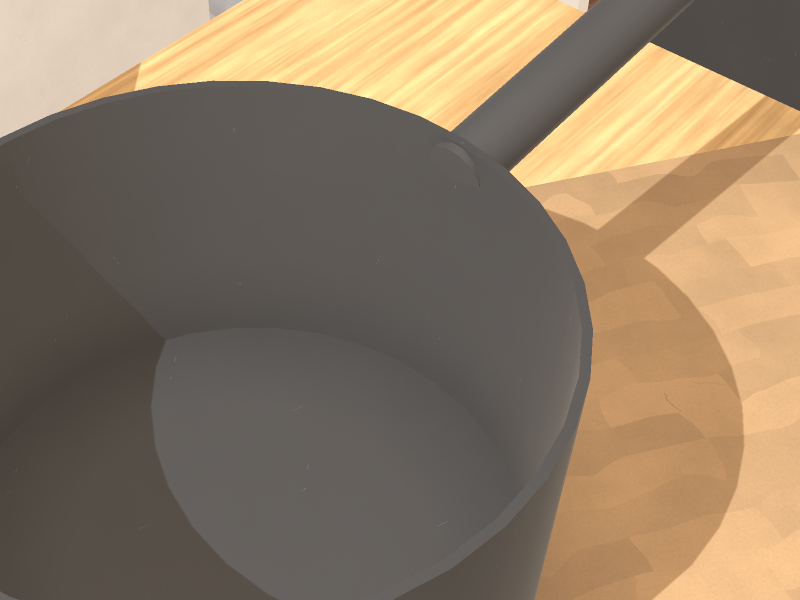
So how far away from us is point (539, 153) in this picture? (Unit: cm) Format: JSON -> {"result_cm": 58}
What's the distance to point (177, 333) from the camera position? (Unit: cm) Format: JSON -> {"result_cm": 49}
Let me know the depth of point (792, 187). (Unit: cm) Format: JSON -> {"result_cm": 57}
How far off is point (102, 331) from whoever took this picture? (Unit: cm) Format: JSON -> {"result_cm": 47}
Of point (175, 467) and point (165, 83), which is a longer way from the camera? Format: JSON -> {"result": "point (165, 83)"}
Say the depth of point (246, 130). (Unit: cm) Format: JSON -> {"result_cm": 43}
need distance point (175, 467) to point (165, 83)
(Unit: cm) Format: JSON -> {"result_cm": 22}
